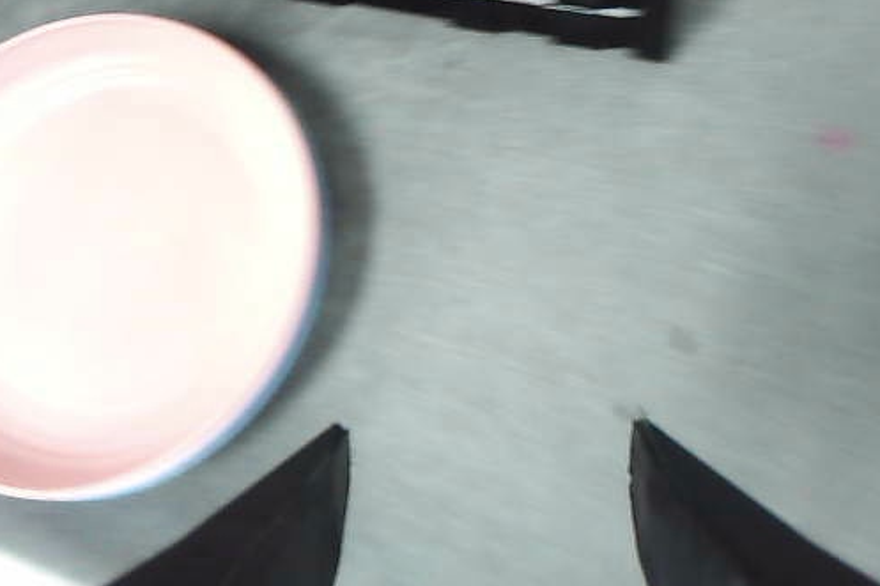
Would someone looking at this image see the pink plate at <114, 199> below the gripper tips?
no
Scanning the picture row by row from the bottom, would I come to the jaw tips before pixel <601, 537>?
no
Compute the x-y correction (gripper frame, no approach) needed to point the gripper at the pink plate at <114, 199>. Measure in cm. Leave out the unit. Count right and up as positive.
(-16.4, -3.2)
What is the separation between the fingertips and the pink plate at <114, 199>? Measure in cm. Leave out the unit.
28.8
